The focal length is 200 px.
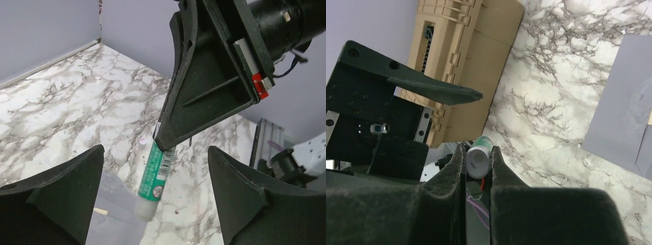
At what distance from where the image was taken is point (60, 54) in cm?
70.6

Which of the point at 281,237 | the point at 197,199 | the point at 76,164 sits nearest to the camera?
the point at 281,237

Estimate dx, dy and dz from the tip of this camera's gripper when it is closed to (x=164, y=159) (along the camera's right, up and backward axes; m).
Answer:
(0.006, -0.008, -0.005)

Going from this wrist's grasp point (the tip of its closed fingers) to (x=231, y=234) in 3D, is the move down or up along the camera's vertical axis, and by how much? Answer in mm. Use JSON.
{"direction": "down", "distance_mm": 35}

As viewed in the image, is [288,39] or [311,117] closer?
[288,39]

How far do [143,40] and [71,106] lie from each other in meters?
0.397

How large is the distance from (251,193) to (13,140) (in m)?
0.539

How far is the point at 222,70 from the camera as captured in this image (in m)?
0.160

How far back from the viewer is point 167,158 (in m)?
0.155

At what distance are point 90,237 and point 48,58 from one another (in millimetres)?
586

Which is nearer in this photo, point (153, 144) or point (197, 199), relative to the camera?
point (153, 144)

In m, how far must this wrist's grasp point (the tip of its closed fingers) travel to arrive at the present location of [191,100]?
0.047

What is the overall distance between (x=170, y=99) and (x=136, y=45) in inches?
28.86

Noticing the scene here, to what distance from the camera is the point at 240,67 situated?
150mm

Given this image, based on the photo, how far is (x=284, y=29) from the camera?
0.539 ft

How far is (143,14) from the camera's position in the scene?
2.359 ft

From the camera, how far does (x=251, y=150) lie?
64.5 centimetres

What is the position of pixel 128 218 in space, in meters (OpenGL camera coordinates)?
(-0.074, -0.192, -0.408)

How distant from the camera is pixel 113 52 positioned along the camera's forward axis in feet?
2.650

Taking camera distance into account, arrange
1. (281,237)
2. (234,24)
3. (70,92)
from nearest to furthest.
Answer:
(281,237), (234,24), (70,92)

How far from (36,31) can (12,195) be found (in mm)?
700

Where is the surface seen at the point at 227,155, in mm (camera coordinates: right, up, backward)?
(38, -18, -120)

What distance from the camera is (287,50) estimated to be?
0.179 m

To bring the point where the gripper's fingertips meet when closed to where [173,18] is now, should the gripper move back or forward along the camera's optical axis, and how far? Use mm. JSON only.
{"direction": "forward", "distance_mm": 36}

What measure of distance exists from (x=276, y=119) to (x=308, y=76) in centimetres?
18.8

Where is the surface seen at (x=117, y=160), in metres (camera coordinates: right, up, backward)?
(-0.116, -0.089, -0.493)
